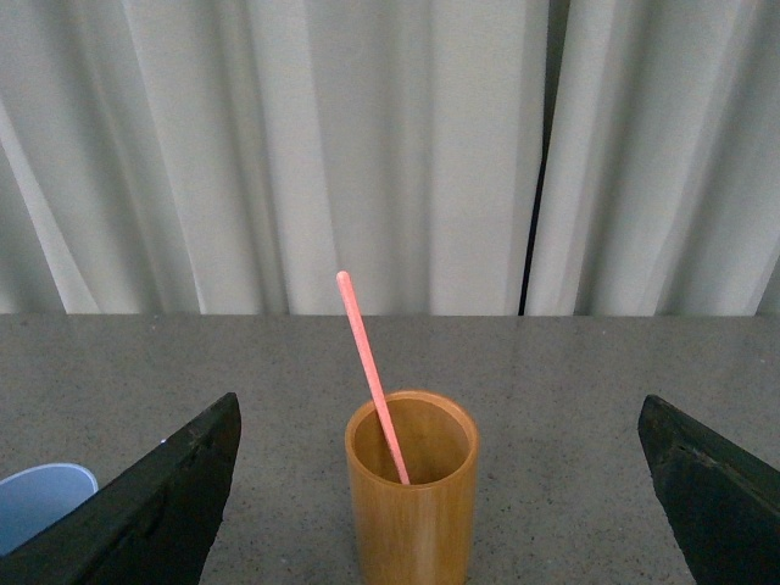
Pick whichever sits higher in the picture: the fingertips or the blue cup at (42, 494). The fingertips are higher in the picture.
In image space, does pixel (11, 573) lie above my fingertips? No.
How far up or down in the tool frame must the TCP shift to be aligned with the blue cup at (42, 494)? Shift 19.3 centimeters down.
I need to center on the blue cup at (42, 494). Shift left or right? I'd say left.
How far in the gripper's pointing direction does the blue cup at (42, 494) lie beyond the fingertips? About 12.7 centimeters, forward only.
